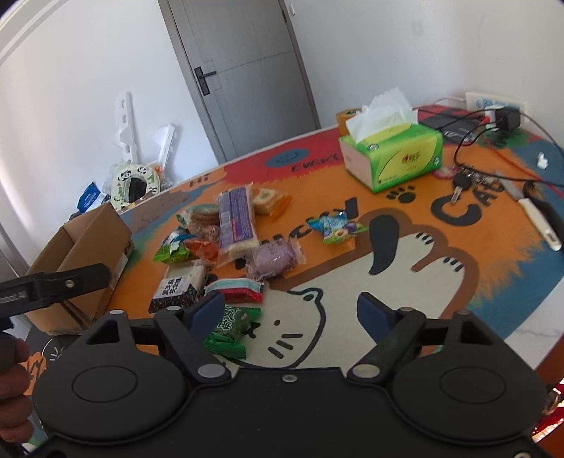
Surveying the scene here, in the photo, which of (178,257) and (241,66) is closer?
(178,257)

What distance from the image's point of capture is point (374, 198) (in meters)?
0.331

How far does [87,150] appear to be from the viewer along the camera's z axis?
1.548 meters

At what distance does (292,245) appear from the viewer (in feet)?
0.892

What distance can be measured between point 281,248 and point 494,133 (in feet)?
1.661

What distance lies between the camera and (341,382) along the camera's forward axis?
5.3 cm

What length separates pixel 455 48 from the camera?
482 millimetres

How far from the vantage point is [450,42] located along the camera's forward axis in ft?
1.603

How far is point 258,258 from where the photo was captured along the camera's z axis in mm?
261

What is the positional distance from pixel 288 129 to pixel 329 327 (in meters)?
1.941

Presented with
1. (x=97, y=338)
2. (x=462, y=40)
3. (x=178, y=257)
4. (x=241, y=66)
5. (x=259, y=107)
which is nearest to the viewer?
(x=97, y=338)

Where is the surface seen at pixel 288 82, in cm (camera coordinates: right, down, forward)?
(-0.5, -111.8, 174.5)

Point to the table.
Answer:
(353, 292)

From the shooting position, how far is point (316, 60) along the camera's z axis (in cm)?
143.3

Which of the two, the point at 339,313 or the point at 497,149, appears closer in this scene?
the point at 339,313

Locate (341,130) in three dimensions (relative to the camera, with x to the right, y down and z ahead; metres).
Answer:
(0.118, -0.230, 0.558)

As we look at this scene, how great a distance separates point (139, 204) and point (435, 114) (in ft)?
2.630

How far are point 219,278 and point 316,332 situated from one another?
5.40 inches
